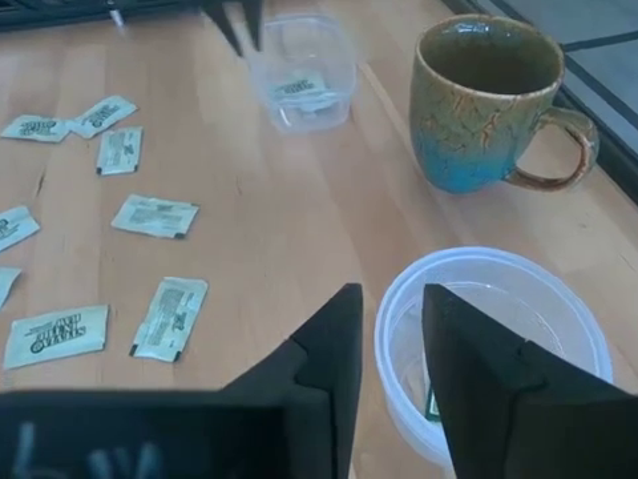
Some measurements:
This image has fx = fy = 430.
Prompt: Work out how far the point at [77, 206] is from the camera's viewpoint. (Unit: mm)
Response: Around 371 millimeters.

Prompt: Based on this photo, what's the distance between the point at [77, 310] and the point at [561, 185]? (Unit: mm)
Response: Around 354 millimeters.

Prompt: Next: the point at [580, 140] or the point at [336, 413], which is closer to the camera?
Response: The point at [336, 413].

